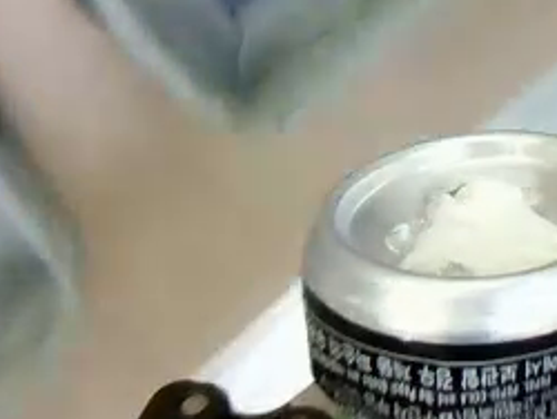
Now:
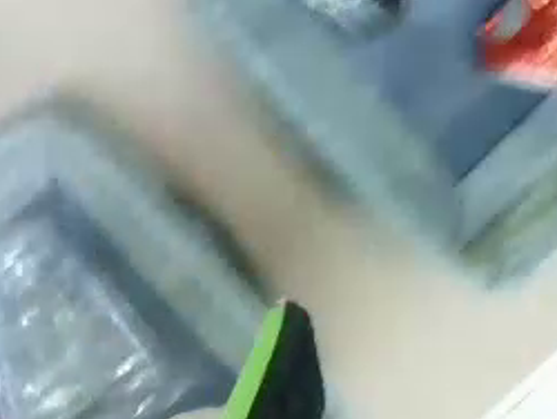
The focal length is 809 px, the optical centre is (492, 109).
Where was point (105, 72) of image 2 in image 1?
out of view
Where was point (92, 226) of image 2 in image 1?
out of view
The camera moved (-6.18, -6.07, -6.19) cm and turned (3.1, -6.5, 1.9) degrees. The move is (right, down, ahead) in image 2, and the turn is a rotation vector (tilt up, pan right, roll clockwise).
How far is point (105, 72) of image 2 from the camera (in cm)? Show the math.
Match in image 1: out of view, so can't triangulate
Depth by eye ~ 37.7 cm
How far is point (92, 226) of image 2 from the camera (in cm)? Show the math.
Match in image 1: out of view, so can't triangulate
Depth by eye ~ 37.7 cm
